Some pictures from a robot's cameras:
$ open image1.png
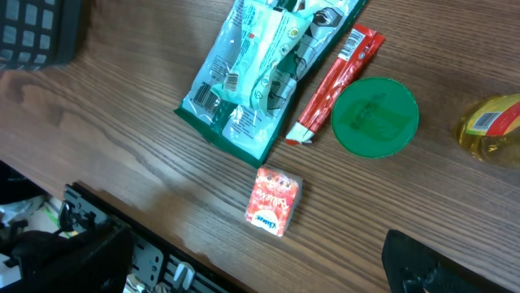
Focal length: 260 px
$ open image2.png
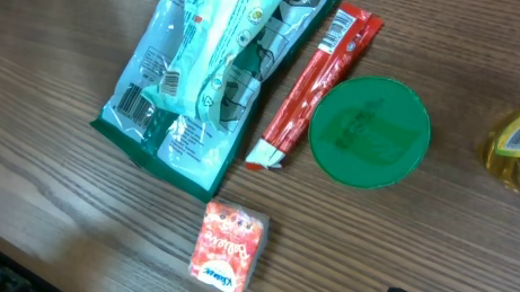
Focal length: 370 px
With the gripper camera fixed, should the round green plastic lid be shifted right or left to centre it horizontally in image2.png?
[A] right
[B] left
[B] left

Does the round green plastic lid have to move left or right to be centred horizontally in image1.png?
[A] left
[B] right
[A] left

